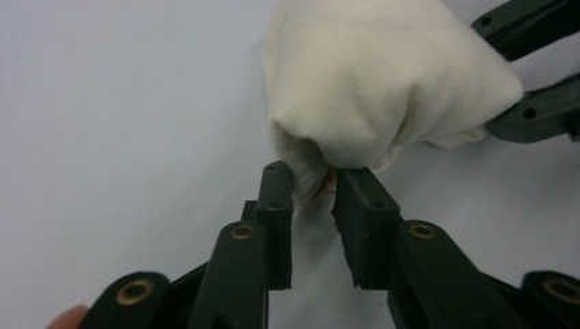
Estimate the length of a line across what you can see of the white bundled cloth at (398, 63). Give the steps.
Actual span ~ 5.8 cm
Endpoints: (269, 108), (477, 36)
Span in the image = sqrt((477 - 269)**2 + (108 - 36)**2) = 220 px
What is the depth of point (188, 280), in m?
0.061
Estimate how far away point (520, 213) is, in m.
0.107
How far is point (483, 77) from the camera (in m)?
0.078
